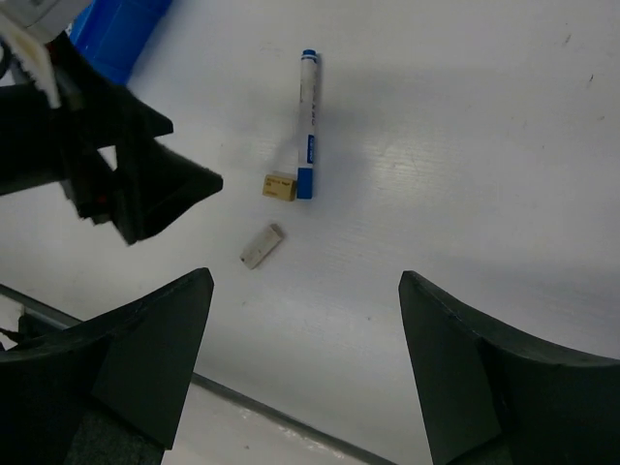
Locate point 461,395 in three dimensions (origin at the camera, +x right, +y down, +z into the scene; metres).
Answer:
(0.032, 0.037, 0.085)

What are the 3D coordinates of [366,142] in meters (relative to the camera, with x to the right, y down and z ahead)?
(0.045, -0.082, 0.357)

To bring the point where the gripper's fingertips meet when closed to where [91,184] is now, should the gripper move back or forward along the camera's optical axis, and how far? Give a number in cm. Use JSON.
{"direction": "forward", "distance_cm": 7.2}

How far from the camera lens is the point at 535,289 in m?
0.310

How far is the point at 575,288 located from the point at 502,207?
0.084 metres

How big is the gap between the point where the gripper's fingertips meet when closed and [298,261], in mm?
249

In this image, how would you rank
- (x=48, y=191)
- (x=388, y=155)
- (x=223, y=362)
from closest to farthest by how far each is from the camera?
1. (x=388, y=155)
2. (x=223, y=362)
3. (x=48, y=191)

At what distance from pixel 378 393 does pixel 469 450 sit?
31.5cm

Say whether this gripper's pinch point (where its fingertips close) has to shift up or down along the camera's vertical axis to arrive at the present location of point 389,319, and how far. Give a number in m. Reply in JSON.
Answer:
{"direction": "down", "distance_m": 0.066}

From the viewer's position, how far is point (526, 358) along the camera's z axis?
64 mm

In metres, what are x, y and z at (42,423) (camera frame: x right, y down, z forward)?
(-0.046, 0.032, 0.062)

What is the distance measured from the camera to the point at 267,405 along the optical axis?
0.430 metres

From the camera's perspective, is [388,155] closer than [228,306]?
Yes

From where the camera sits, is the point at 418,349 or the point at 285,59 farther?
the point at 285,59

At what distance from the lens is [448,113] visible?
1.068 feet

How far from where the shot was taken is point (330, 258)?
15.04 inches

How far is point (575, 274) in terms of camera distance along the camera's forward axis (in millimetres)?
297

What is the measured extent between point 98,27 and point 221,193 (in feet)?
0.701

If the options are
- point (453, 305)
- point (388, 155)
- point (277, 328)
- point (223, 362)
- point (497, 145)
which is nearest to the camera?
point (453, 305)

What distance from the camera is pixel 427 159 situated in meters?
0.336

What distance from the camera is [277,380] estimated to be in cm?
42.1

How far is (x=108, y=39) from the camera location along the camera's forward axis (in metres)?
0.413

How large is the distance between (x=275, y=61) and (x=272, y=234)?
0.179 metres

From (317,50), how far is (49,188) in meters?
0.454

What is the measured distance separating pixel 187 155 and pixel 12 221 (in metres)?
0.381

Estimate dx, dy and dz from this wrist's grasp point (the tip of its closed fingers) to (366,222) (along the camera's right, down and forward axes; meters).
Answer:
(0.052, -0.026, 0.215)

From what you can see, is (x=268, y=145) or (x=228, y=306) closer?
(x=268, y=145)
